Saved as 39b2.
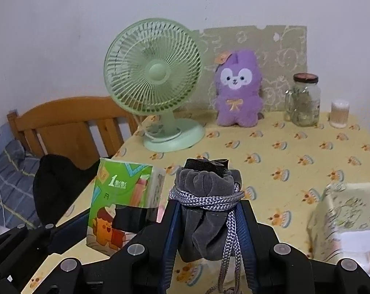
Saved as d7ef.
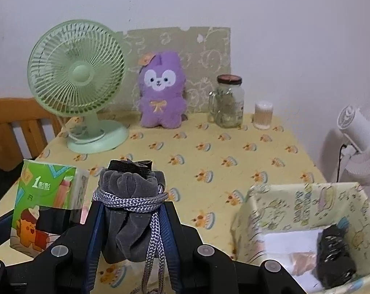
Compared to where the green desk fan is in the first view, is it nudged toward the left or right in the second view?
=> left
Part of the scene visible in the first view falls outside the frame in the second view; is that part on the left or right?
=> left
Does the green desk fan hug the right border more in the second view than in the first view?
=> no
